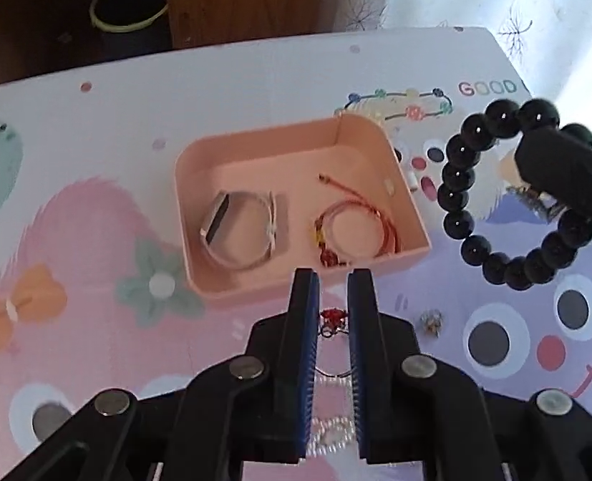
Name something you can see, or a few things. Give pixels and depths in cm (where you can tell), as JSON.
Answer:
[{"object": "watch", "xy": [239, 227], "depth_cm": 36.5}, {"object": "pink tray", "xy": [232, 284]}, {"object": "small red charm", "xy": [332, 321], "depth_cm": 34.2}, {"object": "red bracelet", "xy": [357, 230]}]

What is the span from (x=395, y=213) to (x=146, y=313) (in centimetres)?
22.1

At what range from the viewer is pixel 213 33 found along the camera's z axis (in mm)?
944

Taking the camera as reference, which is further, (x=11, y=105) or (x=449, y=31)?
(x=449, y=31)

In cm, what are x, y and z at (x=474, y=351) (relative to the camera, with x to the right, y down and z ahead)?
(14.7, 9.9, 34.5)

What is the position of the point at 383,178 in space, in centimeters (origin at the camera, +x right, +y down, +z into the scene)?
(7.5, -5.3, 37.2)

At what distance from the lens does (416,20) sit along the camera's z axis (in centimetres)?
55.8

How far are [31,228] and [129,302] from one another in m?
0.119

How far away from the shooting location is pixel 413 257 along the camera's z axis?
327mm

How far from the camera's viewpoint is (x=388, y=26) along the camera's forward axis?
60.0 cm

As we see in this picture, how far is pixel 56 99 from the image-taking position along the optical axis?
15.54 inches

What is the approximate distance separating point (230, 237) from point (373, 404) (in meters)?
0.294

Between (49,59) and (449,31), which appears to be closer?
(449,31)

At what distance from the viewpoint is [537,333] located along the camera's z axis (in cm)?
35.3

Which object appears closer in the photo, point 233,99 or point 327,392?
point 327,392

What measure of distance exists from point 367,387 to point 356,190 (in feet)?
1.049

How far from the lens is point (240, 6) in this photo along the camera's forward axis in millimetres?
881

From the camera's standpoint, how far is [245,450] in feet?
0.243
